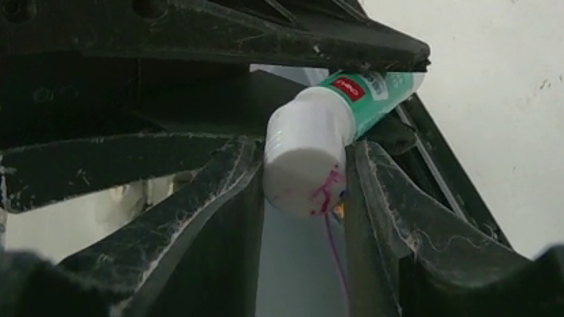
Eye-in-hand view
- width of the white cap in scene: 0.7 inches.
